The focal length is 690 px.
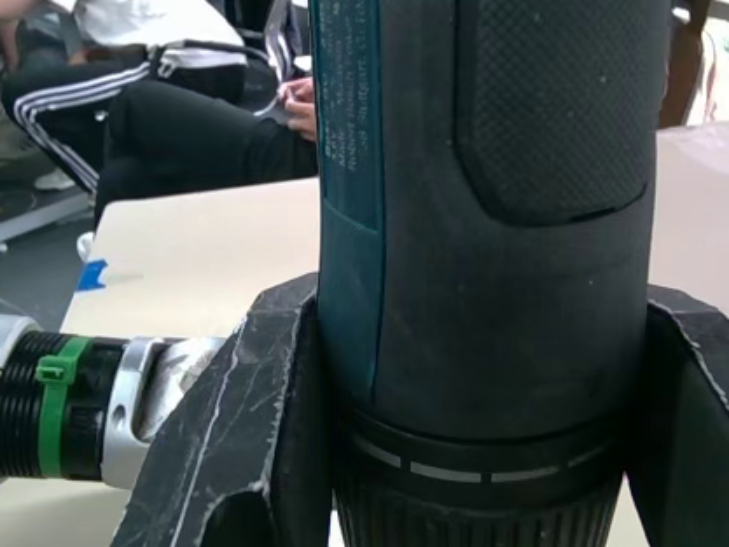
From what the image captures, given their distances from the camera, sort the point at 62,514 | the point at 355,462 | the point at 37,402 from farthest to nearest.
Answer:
the point at 62,514
the point at 37,402
the point at 355,462

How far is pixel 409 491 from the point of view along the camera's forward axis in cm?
7.5

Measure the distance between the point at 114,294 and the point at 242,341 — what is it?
0.462m

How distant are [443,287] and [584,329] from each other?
0.015 m

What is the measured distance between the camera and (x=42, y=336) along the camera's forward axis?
0.291 metres

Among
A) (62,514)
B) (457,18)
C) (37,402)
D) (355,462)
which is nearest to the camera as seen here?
(457,18)

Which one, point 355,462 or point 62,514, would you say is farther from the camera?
point 62,514

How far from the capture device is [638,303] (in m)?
0.071

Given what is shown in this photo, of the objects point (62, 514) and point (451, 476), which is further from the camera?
point (62, 514)

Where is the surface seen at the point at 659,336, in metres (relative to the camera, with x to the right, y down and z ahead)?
(0.033, 0.007, 0.075)

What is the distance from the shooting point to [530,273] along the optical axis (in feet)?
0.207

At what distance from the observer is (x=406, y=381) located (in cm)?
7.0

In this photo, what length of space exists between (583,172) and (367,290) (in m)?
0.024

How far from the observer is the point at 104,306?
0.495 m

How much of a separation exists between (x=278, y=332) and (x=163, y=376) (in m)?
0.220

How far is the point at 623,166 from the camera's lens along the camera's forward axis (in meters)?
0.062

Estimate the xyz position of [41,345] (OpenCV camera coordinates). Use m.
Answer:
(-0.127, 0.028, 0.285)

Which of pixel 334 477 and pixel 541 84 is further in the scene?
pixel 334 477

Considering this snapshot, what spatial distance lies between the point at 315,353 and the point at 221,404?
1.4cm

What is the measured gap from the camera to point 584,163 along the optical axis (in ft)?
0.197

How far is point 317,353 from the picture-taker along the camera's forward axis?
0.260 ft

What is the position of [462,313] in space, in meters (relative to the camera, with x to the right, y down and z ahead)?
(0.009, 0.004, 0.065)

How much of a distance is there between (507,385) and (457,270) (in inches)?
0.52
